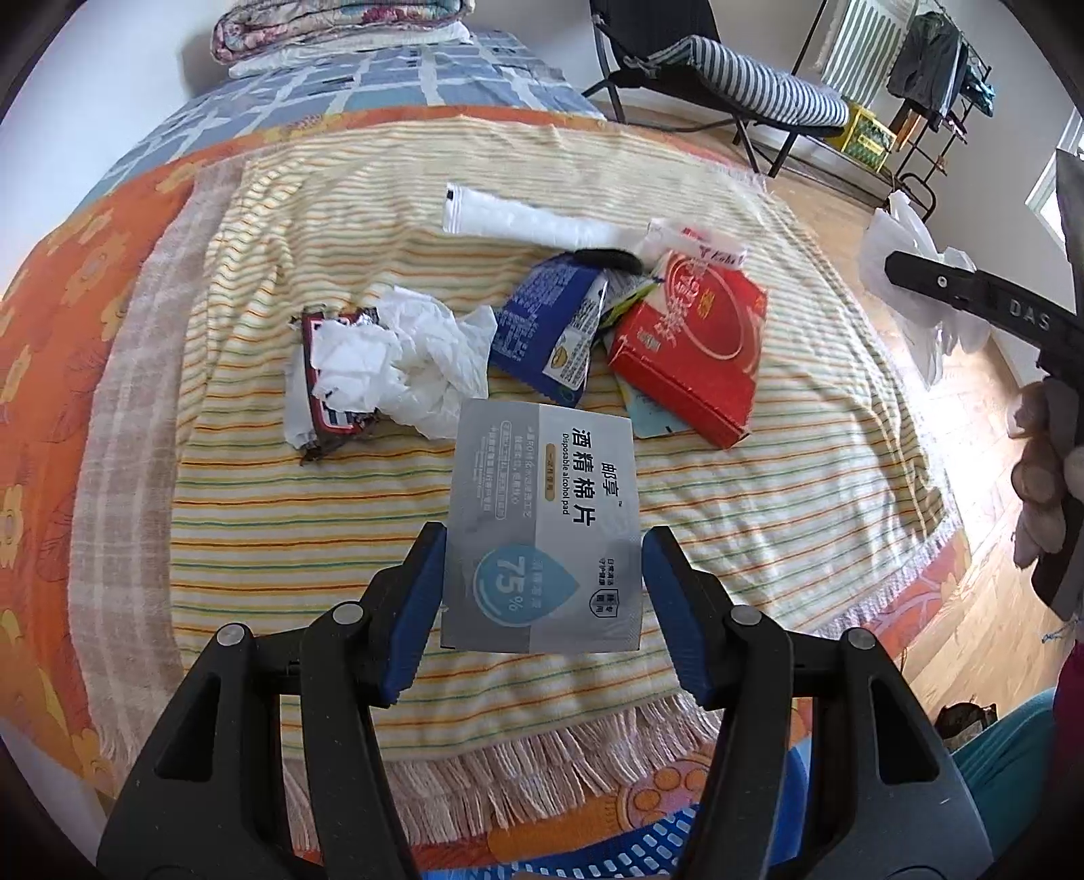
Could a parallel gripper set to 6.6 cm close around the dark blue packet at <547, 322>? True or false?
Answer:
True
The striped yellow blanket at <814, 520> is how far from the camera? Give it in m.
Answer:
0.19 m
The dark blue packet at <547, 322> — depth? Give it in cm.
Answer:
19 cm
